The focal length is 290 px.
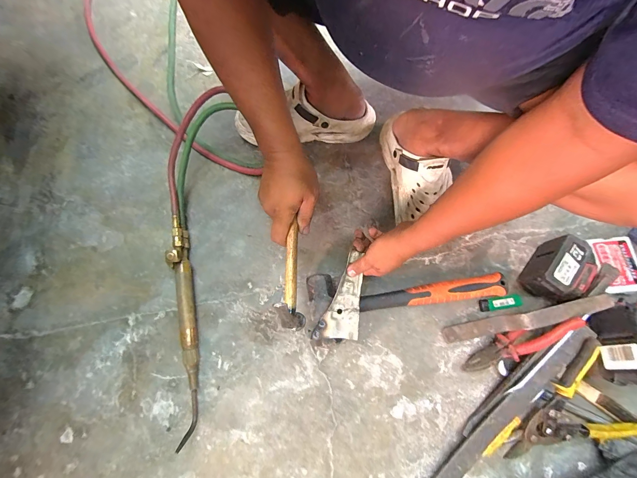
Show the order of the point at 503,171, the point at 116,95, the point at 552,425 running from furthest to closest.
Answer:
the point at 116,95, the point at 552,425, the point at 503,171

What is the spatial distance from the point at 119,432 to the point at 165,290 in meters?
0.250

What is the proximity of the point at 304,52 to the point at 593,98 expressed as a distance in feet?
1.423

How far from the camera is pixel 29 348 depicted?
0.541 meters

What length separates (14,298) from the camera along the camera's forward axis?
563 mm

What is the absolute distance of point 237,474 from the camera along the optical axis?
49.7 centimetres

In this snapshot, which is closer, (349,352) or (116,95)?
(349,352)

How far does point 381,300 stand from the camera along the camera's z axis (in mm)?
554

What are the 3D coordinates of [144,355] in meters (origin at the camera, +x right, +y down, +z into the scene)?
(-0.324, 0.217, 0.546)

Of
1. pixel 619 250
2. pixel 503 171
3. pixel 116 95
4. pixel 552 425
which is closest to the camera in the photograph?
pixel 503 171

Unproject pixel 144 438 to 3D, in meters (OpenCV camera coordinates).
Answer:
(-0.302, 0.347, 0.508)

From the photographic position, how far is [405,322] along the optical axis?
57.1cm

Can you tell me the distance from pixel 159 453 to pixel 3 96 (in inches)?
34.49

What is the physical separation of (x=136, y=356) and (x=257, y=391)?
236mm

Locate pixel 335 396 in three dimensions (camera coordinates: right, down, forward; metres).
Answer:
(0.031, 0.286, 0.529)

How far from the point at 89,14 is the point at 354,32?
0.891 m

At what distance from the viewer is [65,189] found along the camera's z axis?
0.628 meters

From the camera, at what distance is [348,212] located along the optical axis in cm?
63.2

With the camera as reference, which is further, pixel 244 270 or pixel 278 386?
pixel 244 270

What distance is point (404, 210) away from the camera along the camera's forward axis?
594mm

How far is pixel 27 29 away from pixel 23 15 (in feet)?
0.132

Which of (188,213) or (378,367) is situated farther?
(188,213)

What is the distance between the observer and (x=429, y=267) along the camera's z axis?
60.5 cm
